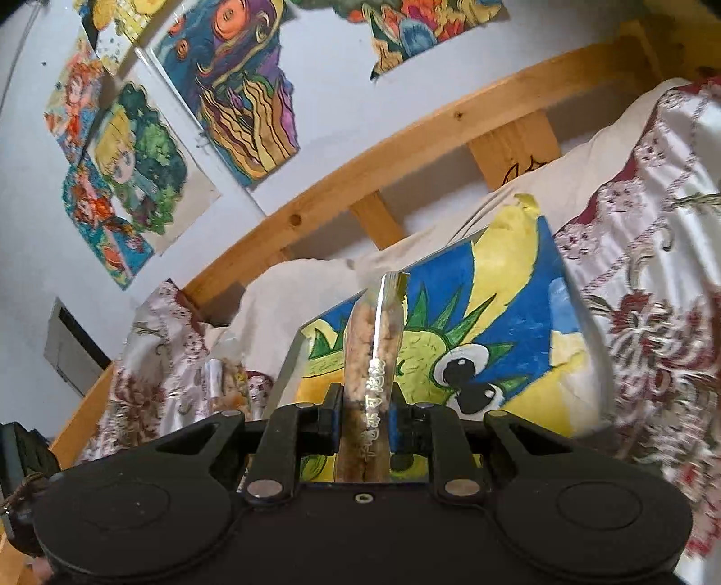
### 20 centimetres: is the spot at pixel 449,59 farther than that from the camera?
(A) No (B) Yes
(B) Yes

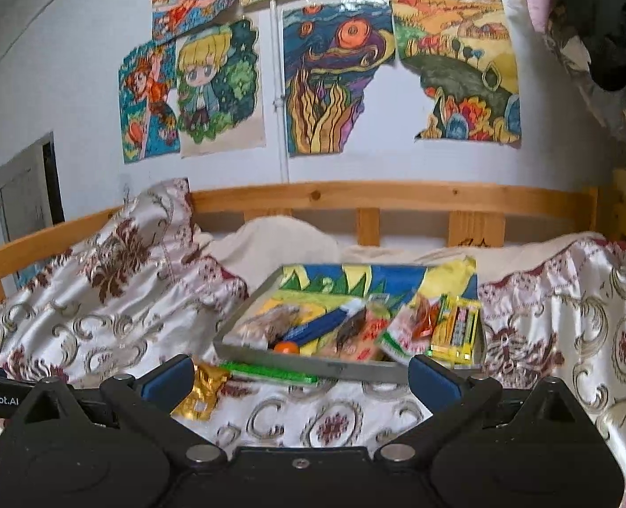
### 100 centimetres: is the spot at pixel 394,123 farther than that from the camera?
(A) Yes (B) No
(B) No

